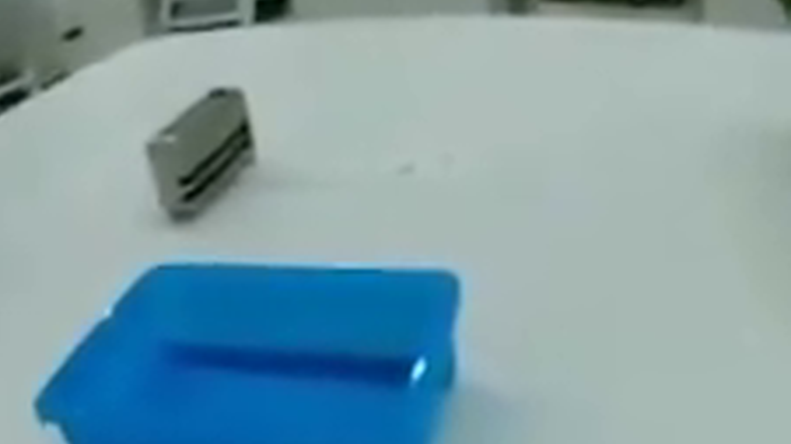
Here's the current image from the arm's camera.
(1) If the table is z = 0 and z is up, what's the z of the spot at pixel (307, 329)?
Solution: Relative to the table, the height of the spot at pixel (307, 329) is 2.1 centimeters.
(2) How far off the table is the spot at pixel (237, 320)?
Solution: The spot at pixel (237, 320) is 2.4 centimeters above the table.
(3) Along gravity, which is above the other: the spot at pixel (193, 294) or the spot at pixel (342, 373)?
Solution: The one that's higher is the spot at pixel (193, 294).
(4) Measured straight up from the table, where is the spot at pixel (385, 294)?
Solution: Measured up from the table, the spot at pixel (385, 294) is at 4.3 centimeters.
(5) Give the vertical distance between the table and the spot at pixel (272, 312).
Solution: The spot at pixel (272, 312) is 3.1 centimeters above the table.
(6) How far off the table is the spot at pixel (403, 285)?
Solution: Measured up from the table, the spot at pixel (403, 285) is at 4.8 centimeters.
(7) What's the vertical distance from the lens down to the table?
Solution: The camera is 23.6 centimeters above the table.
